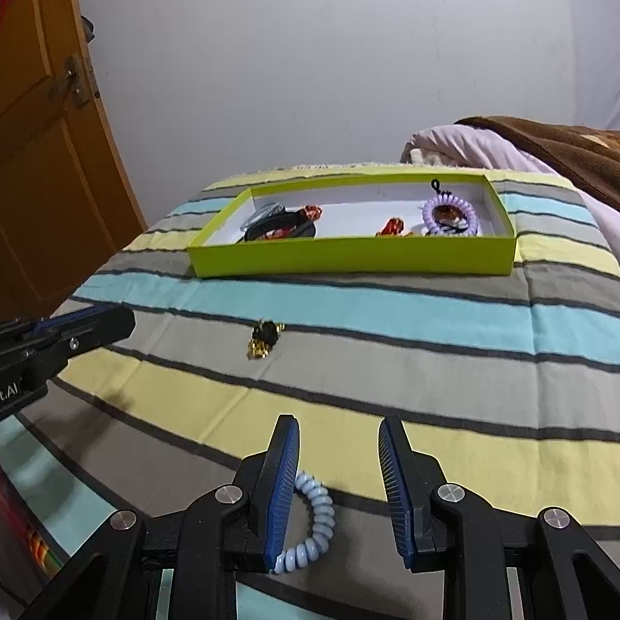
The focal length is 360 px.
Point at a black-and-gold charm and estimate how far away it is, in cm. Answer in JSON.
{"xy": [263, 339], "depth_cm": 23.0}
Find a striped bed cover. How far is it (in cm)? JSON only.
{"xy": [525, 378], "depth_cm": 18.0}
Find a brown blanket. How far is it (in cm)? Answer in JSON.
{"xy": [567, 147], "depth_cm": 50.0}
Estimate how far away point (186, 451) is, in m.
0.180
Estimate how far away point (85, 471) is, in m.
0.172
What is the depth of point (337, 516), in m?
0.145
